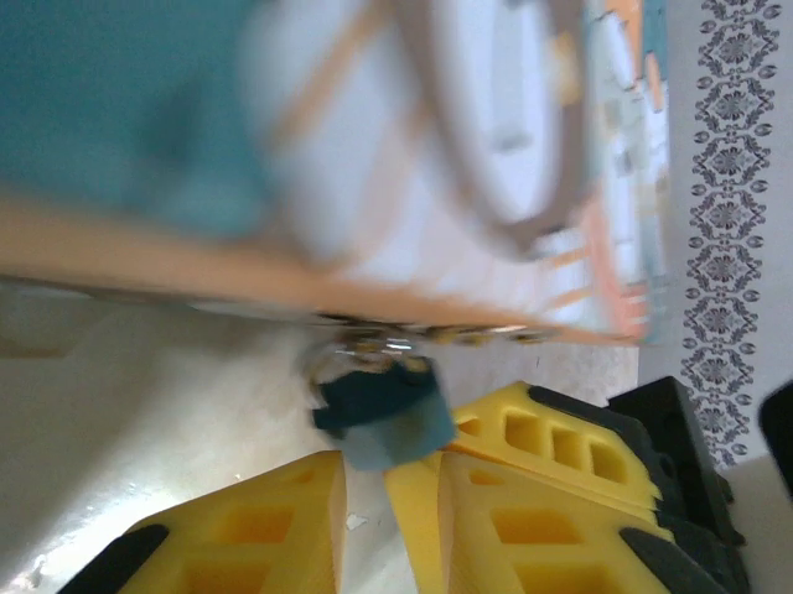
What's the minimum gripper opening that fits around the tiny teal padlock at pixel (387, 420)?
0.022m
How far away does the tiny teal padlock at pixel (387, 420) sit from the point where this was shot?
0.087m
